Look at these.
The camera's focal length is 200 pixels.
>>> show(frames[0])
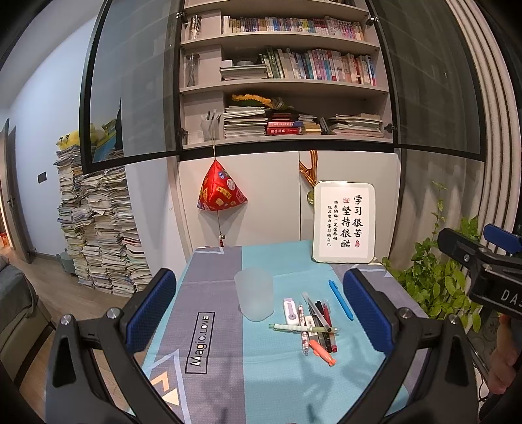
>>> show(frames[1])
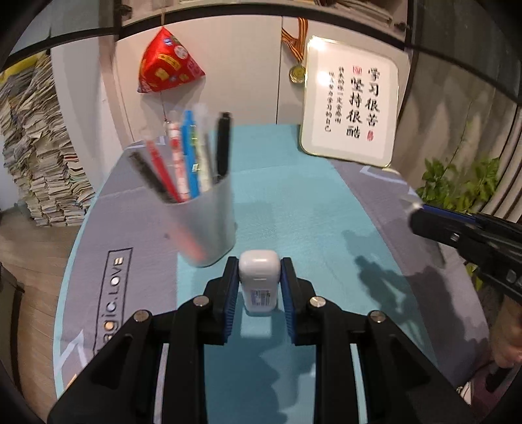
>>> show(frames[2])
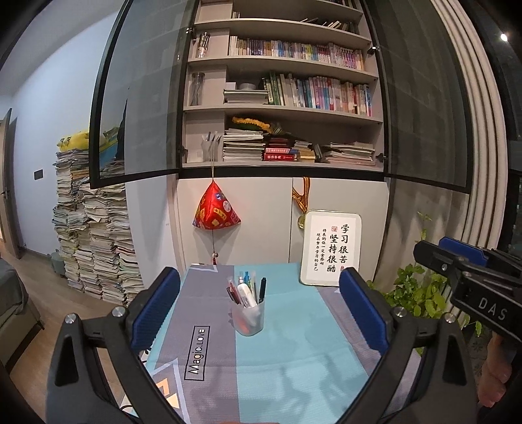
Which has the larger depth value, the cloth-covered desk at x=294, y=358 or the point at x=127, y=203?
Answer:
point at x=127, y=203
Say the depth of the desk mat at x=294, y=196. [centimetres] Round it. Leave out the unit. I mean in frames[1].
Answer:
28
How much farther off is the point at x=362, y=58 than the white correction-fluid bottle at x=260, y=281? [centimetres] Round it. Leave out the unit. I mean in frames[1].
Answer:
15
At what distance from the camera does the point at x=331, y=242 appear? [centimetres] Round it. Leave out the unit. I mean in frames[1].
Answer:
22
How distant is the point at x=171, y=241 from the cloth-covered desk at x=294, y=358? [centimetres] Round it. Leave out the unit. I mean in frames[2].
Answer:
72
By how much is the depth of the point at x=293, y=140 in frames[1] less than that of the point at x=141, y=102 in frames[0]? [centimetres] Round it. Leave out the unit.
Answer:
25
